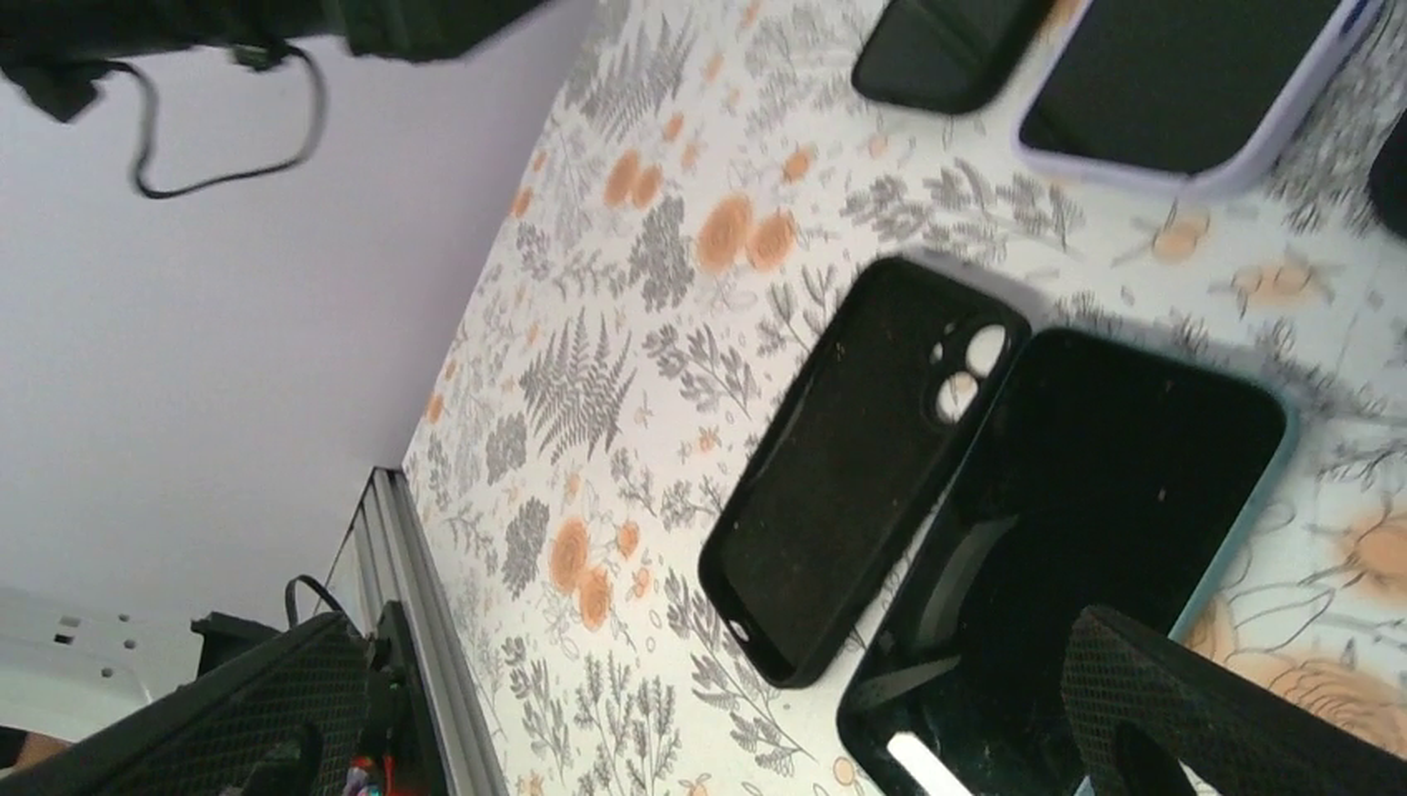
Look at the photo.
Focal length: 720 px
**Length of the phone case @ (934, 277)? A rough figure will do.**
6 inches.

**how far away is the black-cased phone @ (944, 45) from the phone case @ (934, 277)
A rough figure will do.**
4 inches.

